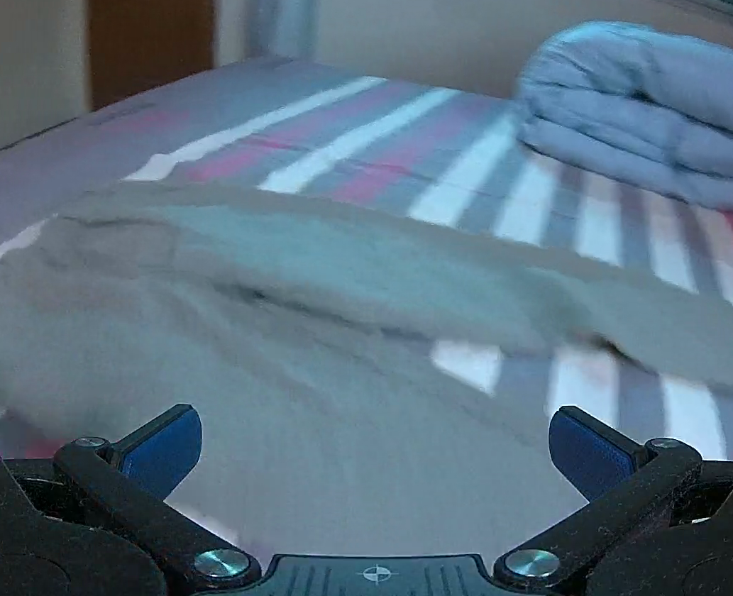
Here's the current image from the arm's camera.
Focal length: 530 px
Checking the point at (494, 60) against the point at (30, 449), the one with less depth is the point at (30, 449).
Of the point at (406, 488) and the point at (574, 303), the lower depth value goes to the point at (406, 488).
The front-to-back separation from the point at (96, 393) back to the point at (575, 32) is 546 millimetres.
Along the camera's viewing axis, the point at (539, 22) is 1488 millimetres out.
